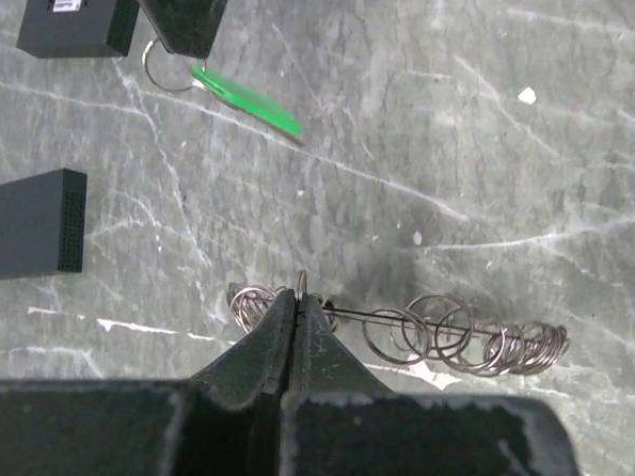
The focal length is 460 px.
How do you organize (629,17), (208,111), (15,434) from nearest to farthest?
(15,434) < (629,17) < (208,111)

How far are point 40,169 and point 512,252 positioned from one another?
486mm

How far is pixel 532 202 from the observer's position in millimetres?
265

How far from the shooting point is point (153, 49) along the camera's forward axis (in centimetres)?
44.0

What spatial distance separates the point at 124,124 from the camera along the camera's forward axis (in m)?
0.45

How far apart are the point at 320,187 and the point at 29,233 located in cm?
31.4

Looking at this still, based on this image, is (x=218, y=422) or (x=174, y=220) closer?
(x=218, y=422)

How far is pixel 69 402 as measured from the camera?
3.3cm

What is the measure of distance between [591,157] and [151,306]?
344 mm

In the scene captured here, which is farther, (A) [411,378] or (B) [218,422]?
(A) [411,378]

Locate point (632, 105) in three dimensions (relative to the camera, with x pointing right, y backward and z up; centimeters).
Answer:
(17.1, -24.8, 7.2)

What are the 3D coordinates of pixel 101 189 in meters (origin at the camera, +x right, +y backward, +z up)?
(-0.209, -0.448, 0.047)

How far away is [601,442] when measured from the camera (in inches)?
9.20

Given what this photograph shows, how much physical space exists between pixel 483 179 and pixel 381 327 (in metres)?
0.11

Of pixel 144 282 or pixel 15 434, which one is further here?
pixel 144 282

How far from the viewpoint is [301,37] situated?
359 millimetres

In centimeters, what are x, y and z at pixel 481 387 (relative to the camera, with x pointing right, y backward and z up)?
(9.6, -26.4, -8.7)

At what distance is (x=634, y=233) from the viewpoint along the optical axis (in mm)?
240

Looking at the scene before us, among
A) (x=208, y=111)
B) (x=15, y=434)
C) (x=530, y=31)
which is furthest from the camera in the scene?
(x=208, y=111)

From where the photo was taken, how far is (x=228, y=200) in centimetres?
37.0

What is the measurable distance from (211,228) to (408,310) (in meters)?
0.18

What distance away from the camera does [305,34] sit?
358 mm

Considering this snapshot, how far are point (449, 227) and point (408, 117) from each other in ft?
0.26
